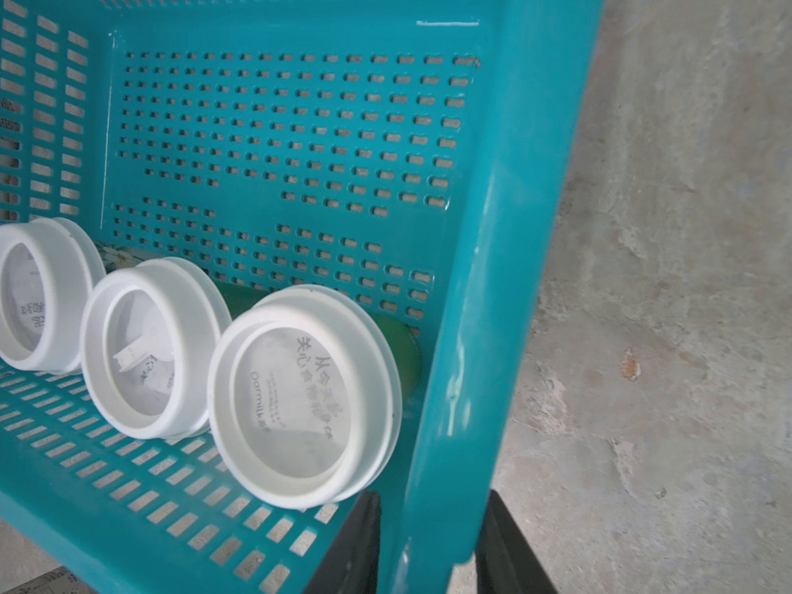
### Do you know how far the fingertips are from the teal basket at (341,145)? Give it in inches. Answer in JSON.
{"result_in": 7.0}

